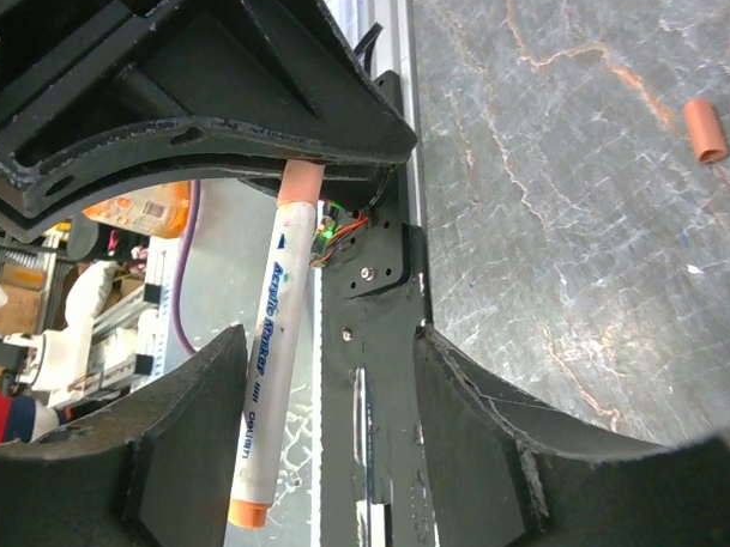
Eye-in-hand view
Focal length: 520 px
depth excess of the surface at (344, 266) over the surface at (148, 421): 36.3 centimetres
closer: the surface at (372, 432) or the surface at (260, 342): the surface at (260, 342)
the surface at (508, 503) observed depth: 6.6 centimetres
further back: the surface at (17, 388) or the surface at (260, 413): the surface at (17, 388)
